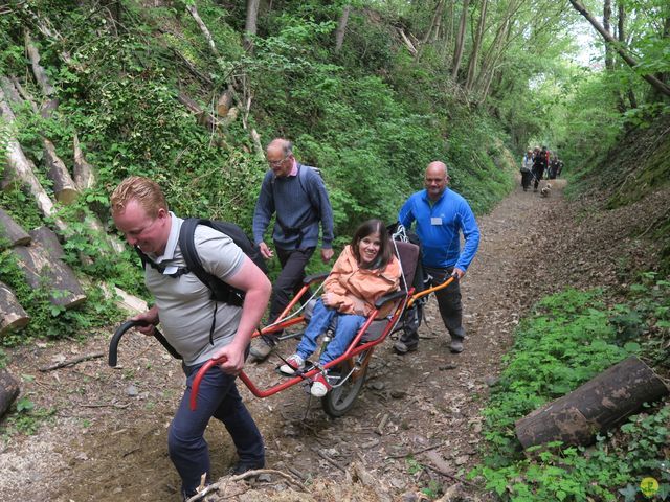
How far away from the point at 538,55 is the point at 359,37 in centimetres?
2141

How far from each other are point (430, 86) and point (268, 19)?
8.91 metres

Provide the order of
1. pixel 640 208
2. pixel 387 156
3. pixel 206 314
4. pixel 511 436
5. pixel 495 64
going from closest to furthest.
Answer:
pixel 206 314 → pixel 511 436 → pixel 640 208 → pixel 387 156 → pixel 495 64

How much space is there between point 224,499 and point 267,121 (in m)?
8.53

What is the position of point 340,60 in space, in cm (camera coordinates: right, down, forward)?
(18, -591, 1465)

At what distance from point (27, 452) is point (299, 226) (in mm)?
3136

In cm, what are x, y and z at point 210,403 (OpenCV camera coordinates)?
(-72, 89, 277)

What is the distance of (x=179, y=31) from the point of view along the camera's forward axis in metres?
9.70

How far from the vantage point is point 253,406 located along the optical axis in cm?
450

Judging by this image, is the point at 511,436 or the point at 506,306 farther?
the point at 506,306

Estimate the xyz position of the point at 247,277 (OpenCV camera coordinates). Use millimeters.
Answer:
(-465, 142, 2521)

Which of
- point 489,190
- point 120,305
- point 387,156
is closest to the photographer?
point 120,305

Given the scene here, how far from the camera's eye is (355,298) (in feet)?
14.2

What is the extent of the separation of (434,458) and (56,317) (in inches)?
154

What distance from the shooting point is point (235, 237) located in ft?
9.05

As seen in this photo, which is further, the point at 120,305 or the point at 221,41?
the point at 221,41

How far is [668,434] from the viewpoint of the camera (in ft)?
9.91

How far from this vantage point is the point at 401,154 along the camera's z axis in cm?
1192

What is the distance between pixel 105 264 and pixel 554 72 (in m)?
36.8

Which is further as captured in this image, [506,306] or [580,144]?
[580,144]

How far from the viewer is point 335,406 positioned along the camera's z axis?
438 centimetres

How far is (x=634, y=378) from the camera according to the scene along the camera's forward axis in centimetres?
343

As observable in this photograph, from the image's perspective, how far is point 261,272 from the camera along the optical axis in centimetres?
259
